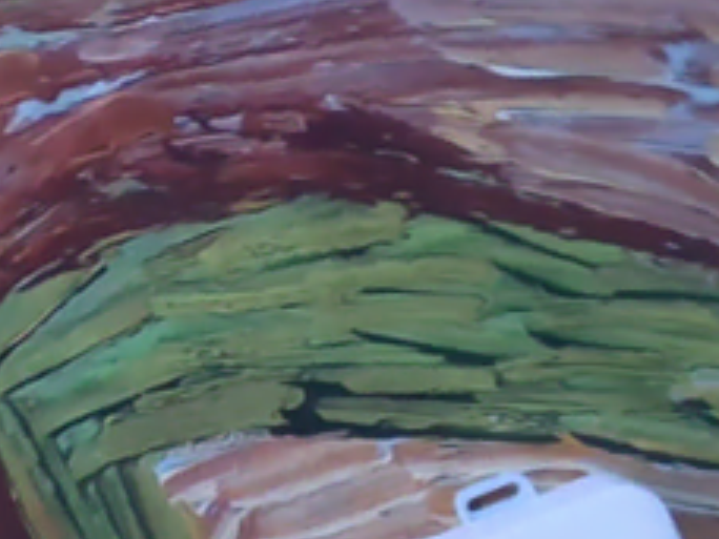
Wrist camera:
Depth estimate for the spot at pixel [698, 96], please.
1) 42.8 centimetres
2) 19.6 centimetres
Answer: 1
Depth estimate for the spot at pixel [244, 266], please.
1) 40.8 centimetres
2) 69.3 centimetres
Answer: 1
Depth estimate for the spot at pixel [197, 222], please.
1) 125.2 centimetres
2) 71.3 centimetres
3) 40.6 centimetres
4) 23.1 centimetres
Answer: 3
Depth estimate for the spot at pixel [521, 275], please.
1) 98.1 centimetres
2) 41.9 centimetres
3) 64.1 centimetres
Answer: 2
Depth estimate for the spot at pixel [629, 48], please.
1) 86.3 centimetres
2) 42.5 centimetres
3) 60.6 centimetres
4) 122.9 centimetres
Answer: 2
